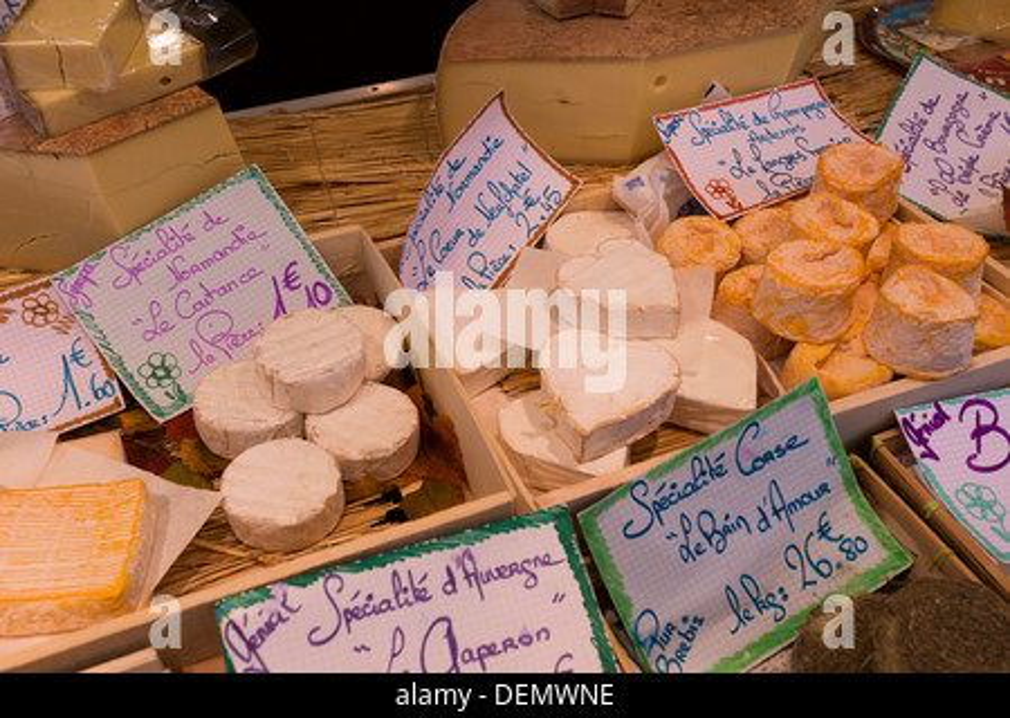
The distance from the camera to the yellow cheese block at pixel (120, 95) is 71.7 centimetres.
The distance from the camera to the white rind cheese round at pixel (283, 494) is 65.6 centimetres.
The distance from the camera to the handwritten price sign at pixel (429, 609) is 57.6 centimetres.
The distance from the camera to the point at (176, 611) is 57.5 centimetres.
The distance from the camera to the point at (955, 250) is 70.7 centimetres.
The distance from the camera to the point at (288, 420) is 69.6 centimetres.
The point at (351, 234) sits 80.2 centimetres from the camera.
